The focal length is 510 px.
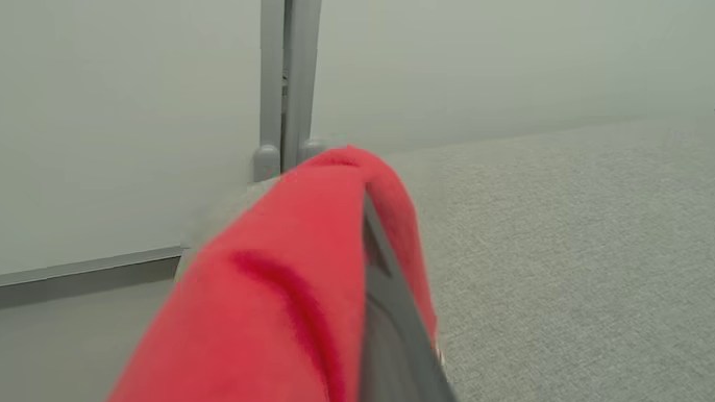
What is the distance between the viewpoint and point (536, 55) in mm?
843

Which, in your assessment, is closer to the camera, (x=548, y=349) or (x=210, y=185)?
(x=548, y=349)

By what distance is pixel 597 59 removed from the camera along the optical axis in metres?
0.91

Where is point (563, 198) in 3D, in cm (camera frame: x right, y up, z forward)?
(17.1, 0.3, 44.3)

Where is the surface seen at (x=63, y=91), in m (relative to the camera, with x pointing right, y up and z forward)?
(-0.352, 0.130, 0.575)

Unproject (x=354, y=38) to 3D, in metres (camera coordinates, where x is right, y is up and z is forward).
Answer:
(-0.003, 0.226, 0.697)

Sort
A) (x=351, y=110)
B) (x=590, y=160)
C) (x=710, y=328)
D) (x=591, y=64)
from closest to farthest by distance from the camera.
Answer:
(x=710, y=328), (x=590, y=160), (x=351, y=110), (x=591, y=64)

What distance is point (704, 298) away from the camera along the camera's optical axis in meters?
0.35

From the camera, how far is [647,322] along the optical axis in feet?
1.08

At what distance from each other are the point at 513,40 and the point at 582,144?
324 mm

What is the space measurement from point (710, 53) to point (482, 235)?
91.8 cm

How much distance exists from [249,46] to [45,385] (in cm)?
50.5

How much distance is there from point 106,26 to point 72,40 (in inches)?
1.65

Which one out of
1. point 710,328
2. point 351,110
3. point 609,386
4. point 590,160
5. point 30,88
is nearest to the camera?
point 609,386

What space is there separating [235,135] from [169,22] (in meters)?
0.18

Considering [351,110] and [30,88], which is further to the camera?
[351,110]

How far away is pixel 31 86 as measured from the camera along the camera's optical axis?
0.56m

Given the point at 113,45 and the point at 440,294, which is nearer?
the point at 440,294

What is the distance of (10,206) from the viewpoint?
623mm

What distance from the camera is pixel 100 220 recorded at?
2.250ft

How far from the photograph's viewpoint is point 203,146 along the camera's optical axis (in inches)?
27.18

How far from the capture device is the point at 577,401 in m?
0.28

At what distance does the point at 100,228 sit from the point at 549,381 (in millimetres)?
616
